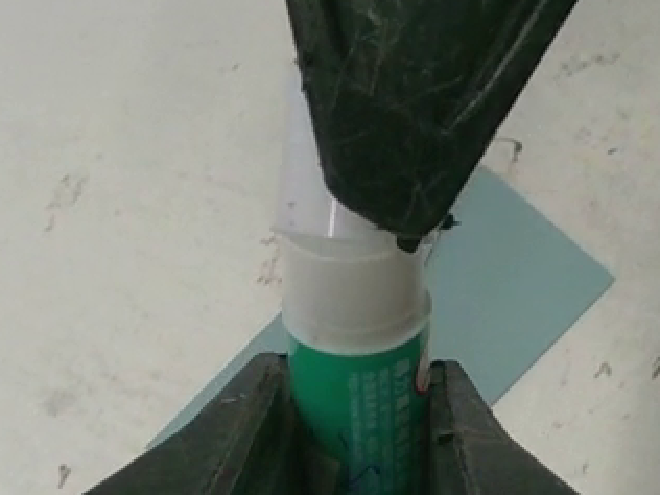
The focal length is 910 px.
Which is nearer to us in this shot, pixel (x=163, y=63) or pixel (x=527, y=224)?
pixel (x=527, y=224)
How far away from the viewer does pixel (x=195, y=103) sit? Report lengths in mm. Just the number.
520
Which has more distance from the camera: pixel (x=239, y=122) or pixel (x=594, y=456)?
pixel (x=239, y=122)
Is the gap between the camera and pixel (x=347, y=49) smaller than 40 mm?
No.
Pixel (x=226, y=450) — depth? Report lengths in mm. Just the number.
100
